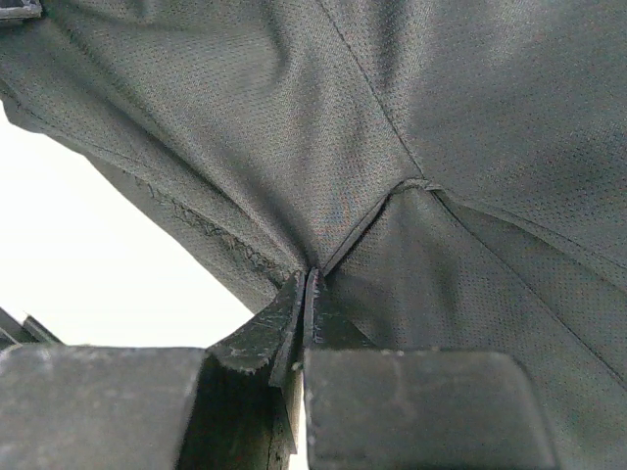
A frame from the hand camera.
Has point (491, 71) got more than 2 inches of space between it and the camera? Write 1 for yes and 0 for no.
1
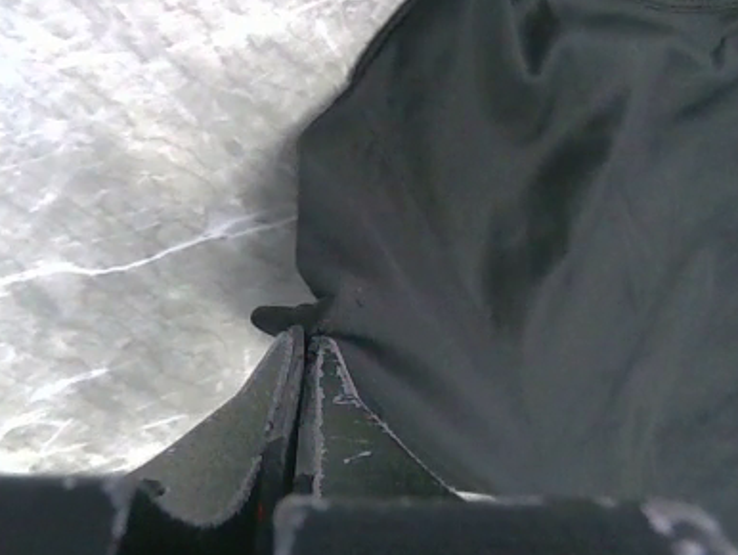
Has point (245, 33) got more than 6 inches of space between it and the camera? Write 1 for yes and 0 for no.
1
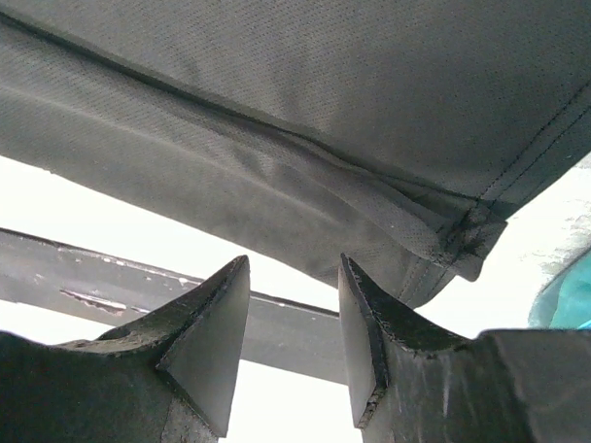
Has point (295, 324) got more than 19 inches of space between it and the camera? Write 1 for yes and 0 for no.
0
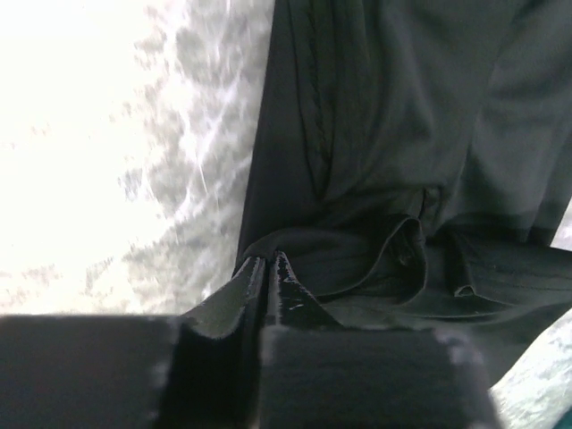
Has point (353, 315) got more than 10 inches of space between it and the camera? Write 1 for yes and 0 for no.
0
